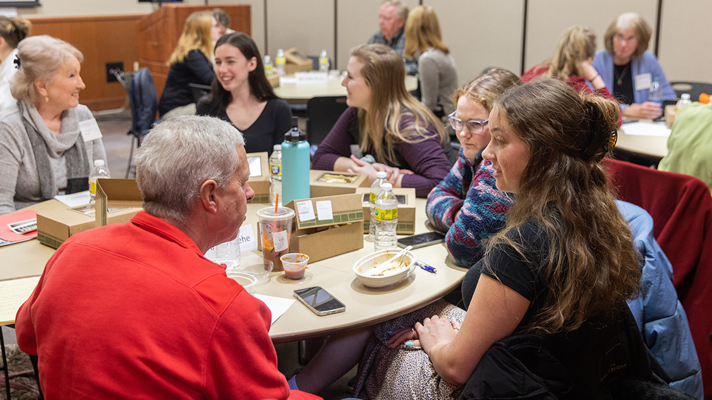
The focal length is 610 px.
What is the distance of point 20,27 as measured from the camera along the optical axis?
4.45 meters

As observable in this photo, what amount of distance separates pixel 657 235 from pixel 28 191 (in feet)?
8.54

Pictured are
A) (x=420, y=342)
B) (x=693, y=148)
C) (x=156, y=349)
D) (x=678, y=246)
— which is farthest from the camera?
(x=693, y=148)

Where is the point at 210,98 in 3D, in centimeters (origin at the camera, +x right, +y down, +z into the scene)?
(-83, -58, 344)

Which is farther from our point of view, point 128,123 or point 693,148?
point 128,123

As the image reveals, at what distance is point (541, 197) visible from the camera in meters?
1.46

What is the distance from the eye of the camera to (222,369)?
3.55ft

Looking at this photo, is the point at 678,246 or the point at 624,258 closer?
the point at 624,258

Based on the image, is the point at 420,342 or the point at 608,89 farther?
the point at 608,89

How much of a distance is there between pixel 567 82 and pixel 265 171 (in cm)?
136

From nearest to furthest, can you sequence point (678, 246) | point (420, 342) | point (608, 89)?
point (420, 342) < point (678, 246) < point (608, 89)

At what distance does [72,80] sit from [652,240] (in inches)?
95.1

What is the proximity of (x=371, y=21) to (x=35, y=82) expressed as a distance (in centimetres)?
555

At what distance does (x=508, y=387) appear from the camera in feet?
4.52

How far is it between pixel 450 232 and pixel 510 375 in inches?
24.8

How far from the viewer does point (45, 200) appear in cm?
264

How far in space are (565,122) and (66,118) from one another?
7.38 ft

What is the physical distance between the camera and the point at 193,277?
1110mm

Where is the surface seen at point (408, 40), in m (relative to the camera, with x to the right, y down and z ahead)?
(0.47, -1.45, 5.49)

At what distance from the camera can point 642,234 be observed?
76.1 inches

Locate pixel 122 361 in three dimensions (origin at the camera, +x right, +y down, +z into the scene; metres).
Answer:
(-0.40, 0.28, 1.04)

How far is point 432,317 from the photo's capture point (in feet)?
6.08

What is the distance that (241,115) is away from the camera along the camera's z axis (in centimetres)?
336
